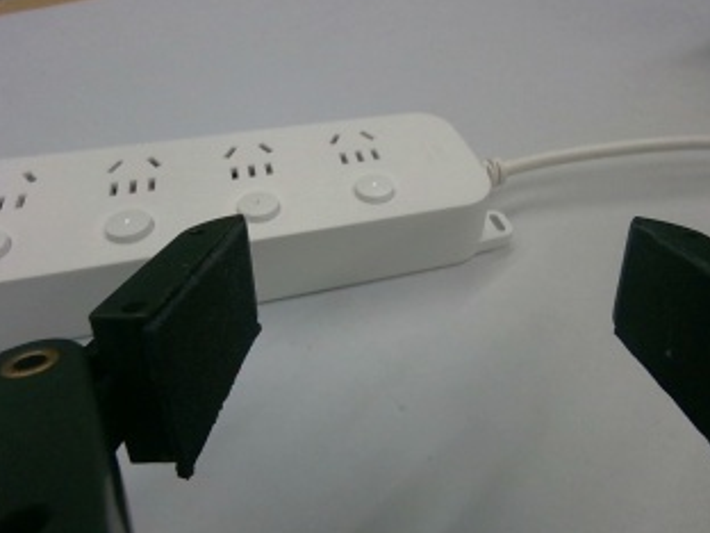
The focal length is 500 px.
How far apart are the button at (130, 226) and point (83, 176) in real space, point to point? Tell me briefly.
approx 4.0 cm

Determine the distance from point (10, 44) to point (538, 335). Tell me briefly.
Estimated: 38.4 cm.

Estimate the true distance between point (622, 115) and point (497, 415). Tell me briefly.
Estimated: 22.5 cm.

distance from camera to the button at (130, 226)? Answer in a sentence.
The depth is 16.8 cm.

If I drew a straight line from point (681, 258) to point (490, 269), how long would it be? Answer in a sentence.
It comes to 11.7 cm.

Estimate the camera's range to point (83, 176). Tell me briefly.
19.1 cm, roughly.

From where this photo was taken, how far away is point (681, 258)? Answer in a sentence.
Point (681, 258) sits about 8.1 cm away.

